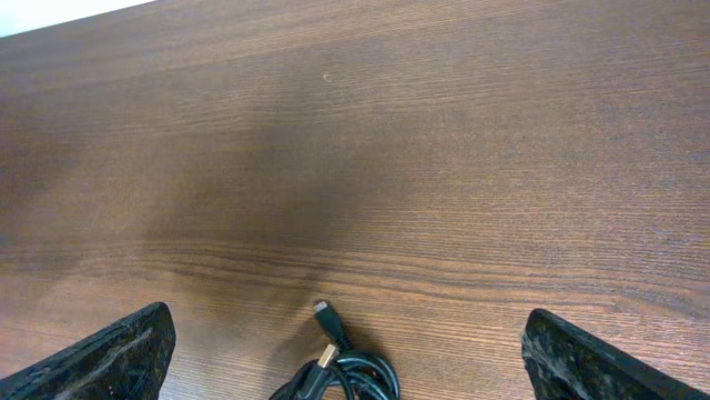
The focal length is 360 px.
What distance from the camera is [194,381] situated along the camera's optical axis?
1.008ft

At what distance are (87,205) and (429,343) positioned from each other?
1.395 ft

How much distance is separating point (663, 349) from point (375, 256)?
19.7 centimetres

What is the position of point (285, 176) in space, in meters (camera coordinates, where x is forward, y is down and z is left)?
(0.359, -0.022, 0.066)

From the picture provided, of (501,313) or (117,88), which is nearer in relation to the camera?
(501,313)

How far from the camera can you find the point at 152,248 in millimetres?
376

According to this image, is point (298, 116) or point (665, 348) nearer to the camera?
point (665, 348)

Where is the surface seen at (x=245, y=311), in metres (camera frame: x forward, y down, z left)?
(0.317, 0.100, 0.094)

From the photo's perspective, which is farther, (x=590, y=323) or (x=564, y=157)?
(x=564, y=157)

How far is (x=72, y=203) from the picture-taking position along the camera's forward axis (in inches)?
17.36

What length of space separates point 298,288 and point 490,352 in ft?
0.518

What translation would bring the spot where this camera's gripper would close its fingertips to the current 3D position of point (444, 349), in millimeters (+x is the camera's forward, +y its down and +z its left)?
(164, 74, -67)

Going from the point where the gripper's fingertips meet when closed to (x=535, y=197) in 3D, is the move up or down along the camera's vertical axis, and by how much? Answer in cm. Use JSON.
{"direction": "up", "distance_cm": 3.6}

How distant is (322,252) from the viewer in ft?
1.036

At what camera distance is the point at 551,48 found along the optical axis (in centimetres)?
32.2

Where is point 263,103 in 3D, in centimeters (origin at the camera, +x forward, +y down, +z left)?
(40.5, -10.6, 10.0)

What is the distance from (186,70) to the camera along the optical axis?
470mm

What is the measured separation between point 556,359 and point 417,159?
0.251 m

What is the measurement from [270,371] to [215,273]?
0.106m

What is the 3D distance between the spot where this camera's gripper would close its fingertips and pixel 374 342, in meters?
0.196

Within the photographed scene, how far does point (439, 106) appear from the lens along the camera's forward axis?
0.335 meters

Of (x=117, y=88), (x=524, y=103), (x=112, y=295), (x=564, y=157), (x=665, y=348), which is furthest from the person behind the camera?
(x=117, y=88)

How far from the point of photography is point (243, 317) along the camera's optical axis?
316 mm

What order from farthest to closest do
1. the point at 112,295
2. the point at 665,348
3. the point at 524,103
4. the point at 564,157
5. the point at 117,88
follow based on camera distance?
the point at 117,88, the point at 112,295, the point at 524,103, the point at 564,157, the point at 665,348

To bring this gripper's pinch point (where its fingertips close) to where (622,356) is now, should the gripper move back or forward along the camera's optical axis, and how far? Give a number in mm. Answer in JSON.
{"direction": "back", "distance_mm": 26}

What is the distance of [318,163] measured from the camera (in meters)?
0.352

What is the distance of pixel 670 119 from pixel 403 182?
207 mm
